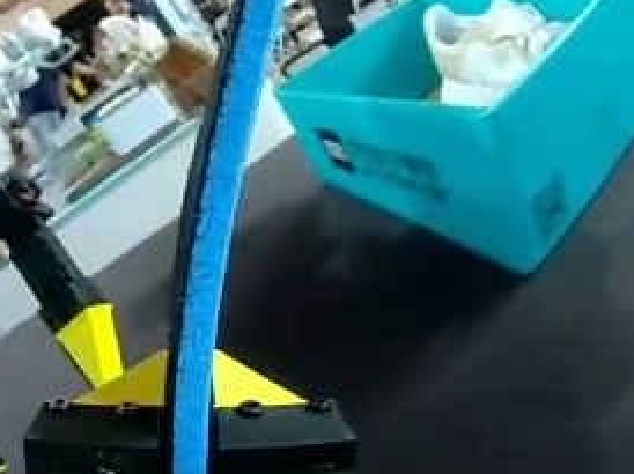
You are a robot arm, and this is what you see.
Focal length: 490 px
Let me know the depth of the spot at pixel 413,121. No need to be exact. 37 centimetres.
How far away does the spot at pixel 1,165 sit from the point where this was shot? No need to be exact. 163 centimetres.
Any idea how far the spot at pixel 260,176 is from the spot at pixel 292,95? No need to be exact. 26 centimetres.
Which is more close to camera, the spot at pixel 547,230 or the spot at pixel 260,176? The spot at pixel 547,230.
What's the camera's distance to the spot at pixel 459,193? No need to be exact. 38 centimetres.
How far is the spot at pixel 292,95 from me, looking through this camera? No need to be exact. 54 centimetres.
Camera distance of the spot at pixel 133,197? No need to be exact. 120 centimetres.
